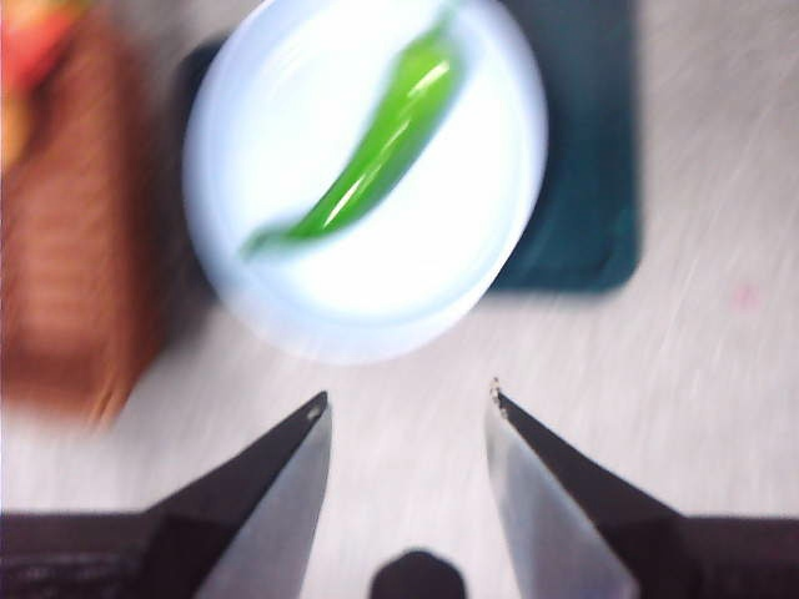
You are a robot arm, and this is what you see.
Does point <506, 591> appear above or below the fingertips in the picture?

Below.

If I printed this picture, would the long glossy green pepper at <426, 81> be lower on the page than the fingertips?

No.

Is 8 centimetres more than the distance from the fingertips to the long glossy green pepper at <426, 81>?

No.

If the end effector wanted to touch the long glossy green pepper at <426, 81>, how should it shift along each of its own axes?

Right 0.7 centimetres, up 7.1 centimetres, forward 17.0 centimetres.

